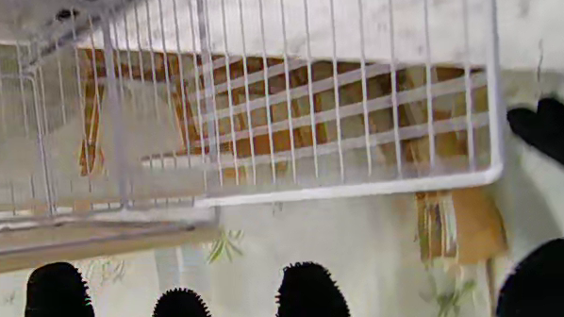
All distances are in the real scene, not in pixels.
The estimated distance from the spot at pixel (356, 38) to the spot at pixel (130, 309) is 450mm.
The spot at pixel (27, 141) sits 654mm from the camera.
Of the spot at pixel (362, 211) and the spot at pixel (245, 276), nearest the camera position is the spot at pixel (245, 276).
Along the camera's viewing axis, the spot at pixel (241, 241) is 803mm out.
The range from the camera to the spot at pixel (356, 38) is 608mm.
By my estimate, the spot at pixel (130, 309) is 678mm from the camera.
The spot at pixel (134, 271) has a depth from the camera of 696mm.
